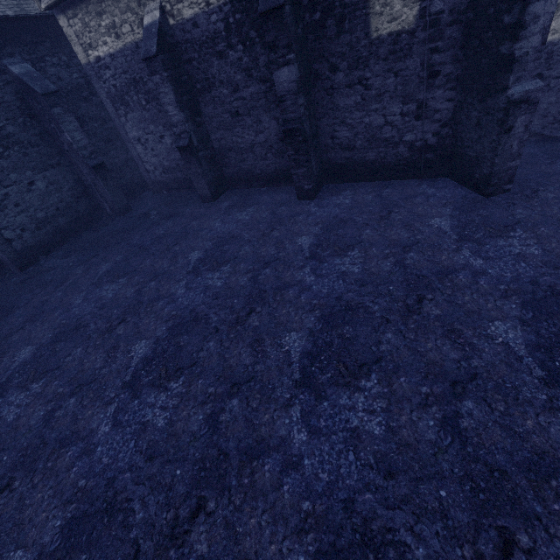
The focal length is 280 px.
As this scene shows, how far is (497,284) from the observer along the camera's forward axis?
16.4 feet

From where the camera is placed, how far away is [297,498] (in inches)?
132

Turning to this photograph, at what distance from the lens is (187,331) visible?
6.00 meters

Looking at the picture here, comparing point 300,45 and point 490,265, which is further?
point 300,45

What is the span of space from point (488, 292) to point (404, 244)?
2018 millimetres

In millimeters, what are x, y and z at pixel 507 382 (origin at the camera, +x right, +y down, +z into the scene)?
(3058, 1385, 3771)

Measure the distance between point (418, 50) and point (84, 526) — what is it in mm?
11028

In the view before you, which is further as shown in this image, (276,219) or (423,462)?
(276,219)

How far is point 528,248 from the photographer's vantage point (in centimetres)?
547

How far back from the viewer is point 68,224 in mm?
11742

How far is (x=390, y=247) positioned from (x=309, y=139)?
4327 mm

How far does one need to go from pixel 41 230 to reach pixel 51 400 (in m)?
8.49

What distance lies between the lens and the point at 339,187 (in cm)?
955

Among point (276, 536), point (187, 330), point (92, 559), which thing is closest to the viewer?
point (276, 536)

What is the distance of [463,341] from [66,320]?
903cm

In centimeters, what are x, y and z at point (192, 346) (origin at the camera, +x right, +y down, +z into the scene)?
(-177, 133, 564)

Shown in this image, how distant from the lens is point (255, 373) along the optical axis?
4.82 metres

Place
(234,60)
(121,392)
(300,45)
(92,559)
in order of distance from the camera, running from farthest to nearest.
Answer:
(234,60) → (300,45) → (121,392) → (92,559)

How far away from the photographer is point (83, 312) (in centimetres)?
748

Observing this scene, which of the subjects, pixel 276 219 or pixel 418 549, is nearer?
pixel 418 549

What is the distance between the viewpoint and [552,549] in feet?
8.59

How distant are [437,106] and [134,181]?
13323mm

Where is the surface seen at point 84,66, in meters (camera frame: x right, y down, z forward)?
(-7.54, -8.25, 10.80)
